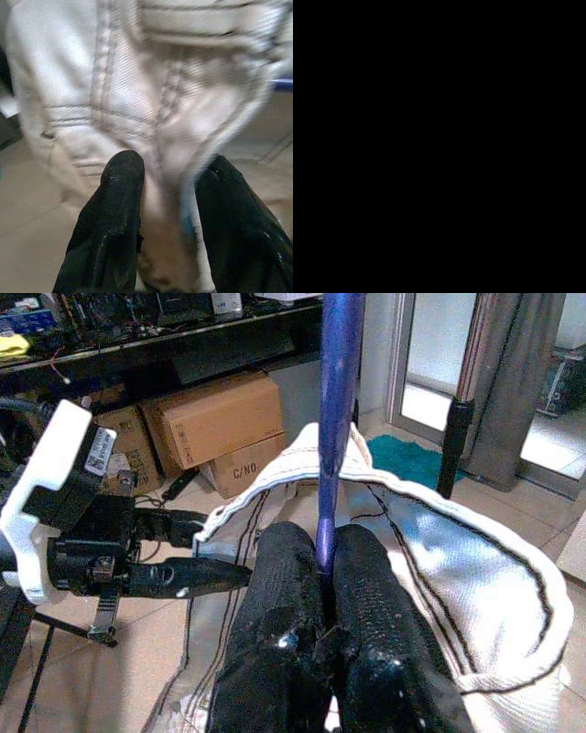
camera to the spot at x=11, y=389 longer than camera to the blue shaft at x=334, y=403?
Yes.
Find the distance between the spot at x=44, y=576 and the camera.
18.2 cm.
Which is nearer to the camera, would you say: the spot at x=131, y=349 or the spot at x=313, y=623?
It's the spot at x=313, y=623.
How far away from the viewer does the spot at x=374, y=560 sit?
Its depth is about 7.5 cm.
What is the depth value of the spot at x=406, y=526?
12.5 cm from the camera.
